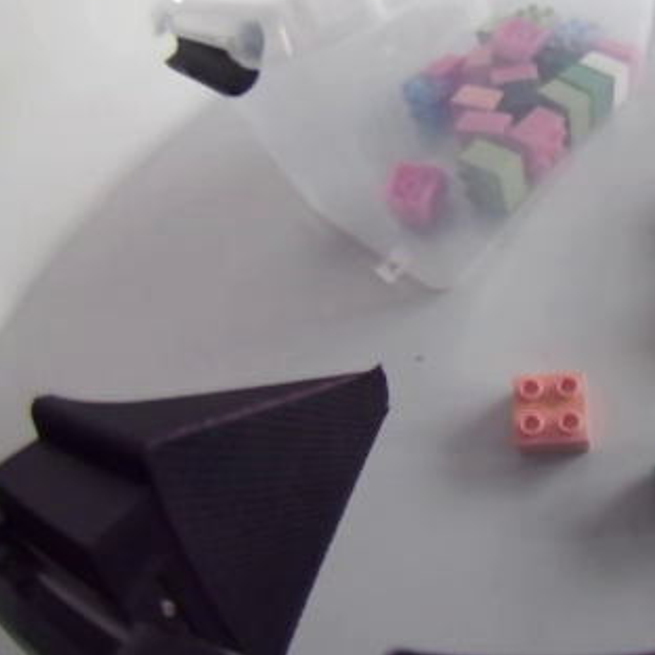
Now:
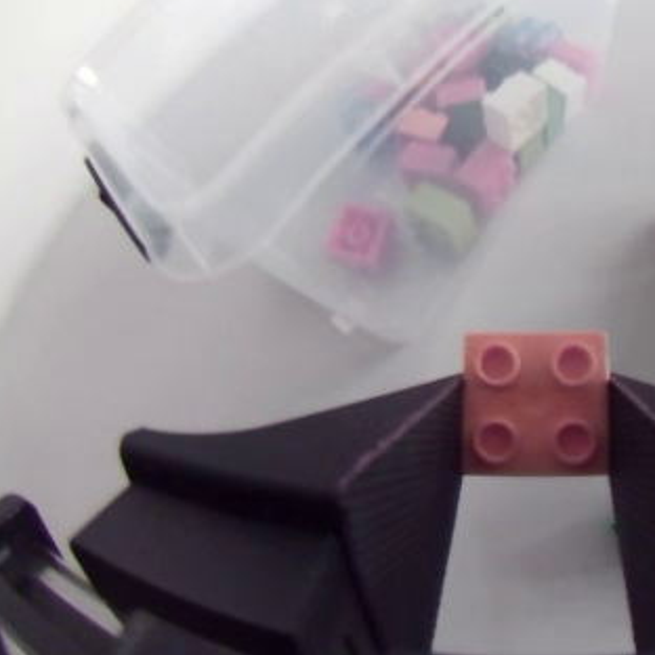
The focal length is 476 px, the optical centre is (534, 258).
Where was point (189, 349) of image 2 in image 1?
[223, 302]
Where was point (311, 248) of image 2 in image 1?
[385, 114]
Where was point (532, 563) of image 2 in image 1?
[572, 518]
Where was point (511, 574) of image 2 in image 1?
[547, 530]
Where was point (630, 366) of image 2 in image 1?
out of view
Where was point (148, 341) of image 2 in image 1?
[180, 296]
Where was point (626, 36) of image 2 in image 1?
out of view
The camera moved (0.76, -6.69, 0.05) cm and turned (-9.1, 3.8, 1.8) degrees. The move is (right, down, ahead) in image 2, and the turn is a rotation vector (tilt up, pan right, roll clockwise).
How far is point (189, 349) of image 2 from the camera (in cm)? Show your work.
Match in image 1: (223, 302)
Lens distortion: too large to triangulate
Depth ≈ 25.5 cm
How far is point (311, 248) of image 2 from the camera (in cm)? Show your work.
Match in image 1: (385, 114)
Lens distortion: too large to triangulate
Depth ≈ 13.8 cm
